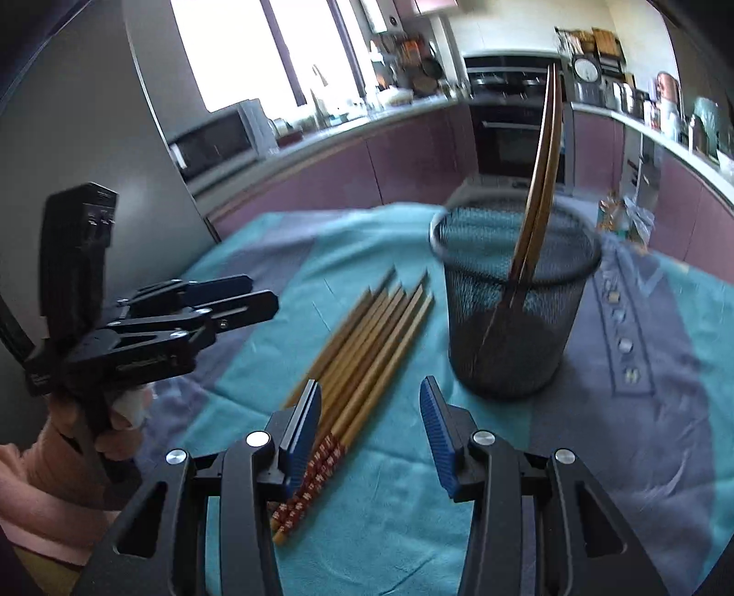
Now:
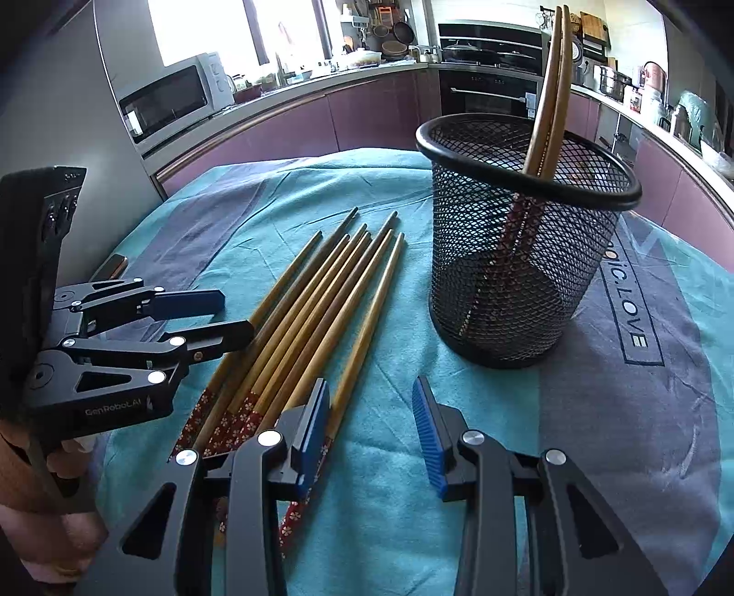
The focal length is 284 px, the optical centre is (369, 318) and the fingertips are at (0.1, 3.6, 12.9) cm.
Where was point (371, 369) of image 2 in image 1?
[399, 400]
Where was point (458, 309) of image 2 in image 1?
[465, 356]
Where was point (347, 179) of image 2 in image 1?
[386, 237]
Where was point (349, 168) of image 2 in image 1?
[387, 226]
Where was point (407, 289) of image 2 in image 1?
[432, 339]
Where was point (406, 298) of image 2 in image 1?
[431, 346]
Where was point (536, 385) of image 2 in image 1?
[529, 415]
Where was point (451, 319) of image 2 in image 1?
[463, 362]
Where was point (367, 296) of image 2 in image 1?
[399, 342]
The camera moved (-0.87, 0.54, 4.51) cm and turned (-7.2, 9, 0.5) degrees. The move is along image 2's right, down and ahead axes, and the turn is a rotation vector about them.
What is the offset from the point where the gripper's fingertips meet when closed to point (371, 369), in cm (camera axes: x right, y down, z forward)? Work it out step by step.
Same point in image 1: (399, 400)
Lens distortion: too large to triangulate
Depth by eye ≈ 13.7 cm
Right of the camera = (x - centre x) * depth / focal length = (371 - 369) * 13.7 / 284 = 0.1 cm
Down from the camera = (y - centre y) * depth / focal length = (369 - 318) * 13.7 / 284 = 2.5 cm
Offset = (right, down, depth) - fingertips = (0.1, 2.5, 13.7) - (0.1, 3.6, 12.9) = (0.0, -1.1, 0.8) cm
Between the fingers? maybe
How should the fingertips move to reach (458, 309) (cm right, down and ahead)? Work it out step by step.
Same point in image 1: (465, 356)
Lens distortion: small
With the camera's turn undone = (465, 356) rotated by (7.2, -9, -0.5) degrees = (417, 319)
Shift in x = 417 - 458 = -41 px
Pixels from centre = 417 - 369 = 48 px
Depth = (focal length * move right - pixels from centre * move ahead) / shift = (284 * (-0.87) - 48 * 4.51) / (-41) = (-247.08 - 216.48) / (-41) = -463.56 / (-41) = 11.3 cm
Right of the camera ≈ 3.7 cm
Down from the camera ≈ -0.4 cm
Offset = (right, down, depth) - fingertips = (3.7, -0.4, 11.3) - (0.1, 3.6, 12.9) = (3.6, -4.0, -1.6) cm
Between the fingers? no
